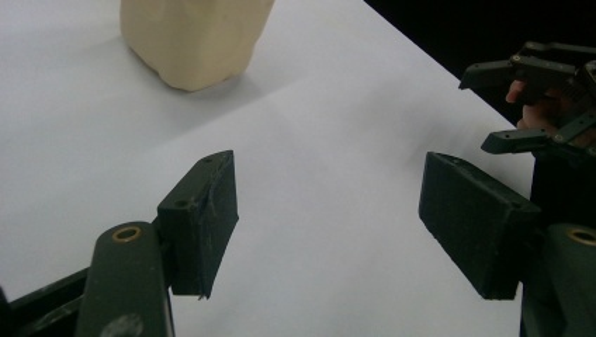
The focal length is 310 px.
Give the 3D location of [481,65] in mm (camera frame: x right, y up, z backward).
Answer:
(165, 92, -270)

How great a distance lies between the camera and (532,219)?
6.8cm

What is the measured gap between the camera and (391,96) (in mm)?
361

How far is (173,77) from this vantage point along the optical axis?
215 mm

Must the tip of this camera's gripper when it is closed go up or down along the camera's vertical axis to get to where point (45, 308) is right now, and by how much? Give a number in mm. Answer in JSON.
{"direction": "down", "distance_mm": 21}

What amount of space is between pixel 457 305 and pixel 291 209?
0.484 feet

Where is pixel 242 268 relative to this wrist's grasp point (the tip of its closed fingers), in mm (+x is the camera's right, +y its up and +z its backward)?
(-42, -53, -66)

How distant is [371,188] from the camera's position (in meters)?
0.261

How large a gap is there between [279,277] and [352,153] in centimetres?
13.6

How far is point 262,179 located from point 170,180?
62 mm

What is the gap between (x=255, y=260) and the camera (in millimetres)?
185

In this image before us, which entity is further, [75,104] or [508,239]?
[75,104]

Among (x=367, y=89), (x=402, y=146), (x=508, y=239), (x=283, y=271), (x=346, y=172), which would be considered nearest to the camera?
(x=508, y=239)

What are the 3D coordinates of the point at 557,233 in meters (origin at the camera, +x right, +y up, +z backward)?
(0.055, -0.014, -0.064)

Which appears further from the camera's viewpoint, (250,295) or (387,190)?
(387,190)

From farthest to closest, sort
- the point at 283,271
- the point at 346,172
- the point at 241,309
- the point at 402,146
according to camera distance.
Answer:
the point at 402,146 → the point at 346,172 → the point at 283,271 → the point at 241,309

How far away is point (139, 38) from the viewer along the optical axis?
0.212 metres

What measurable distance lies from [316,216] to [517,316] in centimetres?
19.0

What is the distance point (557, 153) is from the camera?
0.762ft

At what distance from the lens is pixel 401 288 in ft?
0.713

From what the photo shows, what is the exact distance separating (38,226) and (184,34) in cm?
13.2

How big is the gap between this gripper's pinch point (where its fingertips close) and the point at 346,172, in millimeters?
151

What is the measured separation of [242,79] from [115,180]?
14.0 centimetres

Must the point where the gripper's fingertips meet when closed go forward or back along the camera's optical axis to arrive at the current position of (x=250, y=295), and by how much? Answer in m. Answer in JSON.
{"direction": "forward", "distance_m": 0.060}

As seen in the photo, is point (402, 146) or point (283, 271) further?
point (402, 146)

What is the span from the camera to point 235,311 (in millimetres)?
165

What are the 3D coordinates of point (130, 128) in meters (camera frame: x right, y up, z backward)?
(-0.109, 0.026, -0.197)
